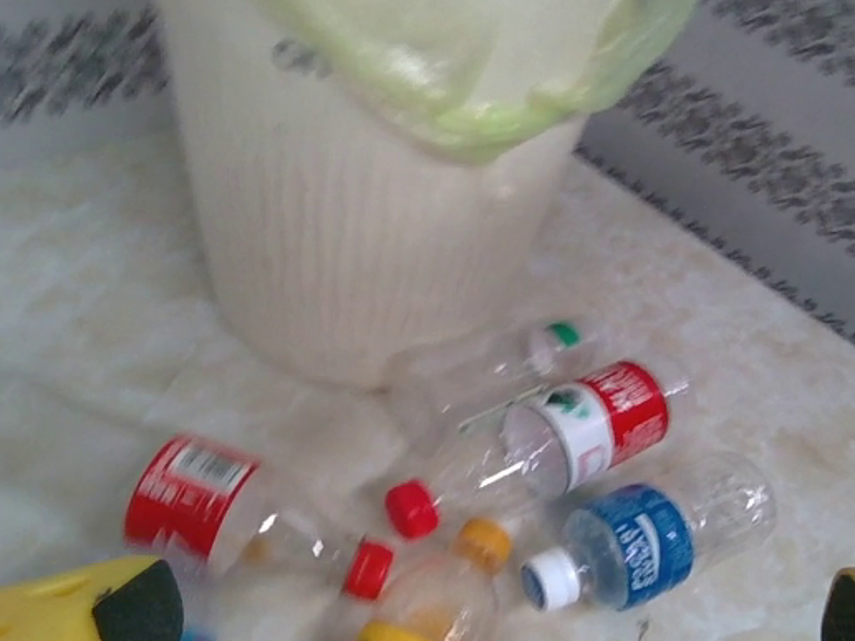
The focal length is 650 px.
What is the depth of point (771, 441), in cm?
50.6
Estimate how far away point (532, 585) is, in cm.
35.1
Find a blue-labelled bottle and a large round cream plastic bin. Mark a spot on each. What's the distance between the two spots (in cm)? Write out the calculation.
Blue-labelled bottle: pixel (642, 537), depth: about 34.8 cm
Large round cream plastic bin: pixel (358, 247), depth: about 34.1 cm
Difference in the image plane: about 21.5 cm
Depth difference = 34.8 - 34.1 = 0.7 cm
Straight-line distance = sqrt(difference in the image plane^2 + depth difference^2) = sqrt(21.5^2 + 0.7^2) = 21.5 cm
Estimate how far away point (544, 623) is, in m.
0.37
